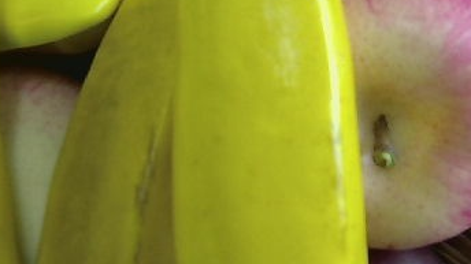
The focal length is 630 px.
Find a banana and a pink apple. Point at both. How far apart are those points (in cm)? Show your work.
Banana: pixel (269, 215), depth ≈ 11.4 cm
Pink apple: pixel (442, 71), depth ≈ 15.6 cm
Offset in the image plane ≈ 5.2 cm
Depth offset = 15.6 − 11.4 = 4.2 cm
Total distance = √(offset in the image plane² + depth offset²) = √(5.2² + 4.2²) = 6.7 cm
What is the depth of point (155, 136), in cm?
14.1
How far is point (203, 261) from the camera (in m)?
0.120
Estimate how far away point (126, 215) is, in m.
0.141
